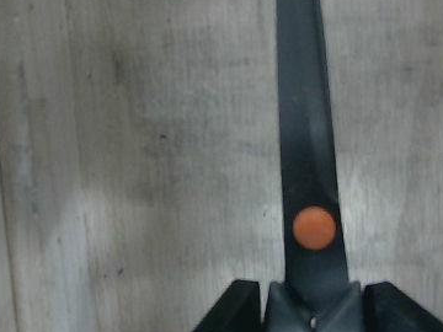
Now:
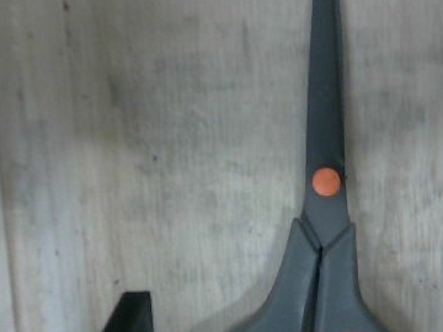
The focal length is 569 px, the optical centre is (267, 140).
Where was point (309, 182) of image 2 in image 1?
moved
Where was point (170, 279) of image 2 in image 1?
[179, 268]
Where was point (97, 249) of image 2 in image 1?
[102, 237]
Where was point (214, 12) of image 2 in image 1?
out of view
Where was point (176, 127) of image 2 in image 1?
[186, 106]
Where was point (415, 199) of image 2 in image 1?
[437, 180]
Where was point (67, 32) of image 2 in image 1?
[66, 4]
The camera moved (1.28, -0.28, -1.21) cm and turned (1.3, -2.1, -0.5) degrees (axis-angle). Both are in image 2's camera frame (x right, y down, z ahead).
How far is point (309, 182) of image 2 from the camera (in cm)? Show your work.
Match in image 1: it moved, so can't triangulate
Estimated depth ≈ 20.1 cm
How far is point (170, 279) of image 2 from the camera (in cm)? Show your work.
Match in image 1: (179, 268)
Lens distortion: small
With the camera's turn undone = (179, 268) rotated by (-1.3, 2.1, 0.5) degrees = (199, 280)
Parallax in x = 199 − 170 = 29 px
Pixels from centre = 199 − 267 = -68 px
Depth = (focal length × move right − pixels from centre × move ahead) / parallax = (569 × 1.28 − (-68) × (-1.21)) / 29 = (728.32 − 82.28) / 29 = 646.04 / 29 = 22.3 cm
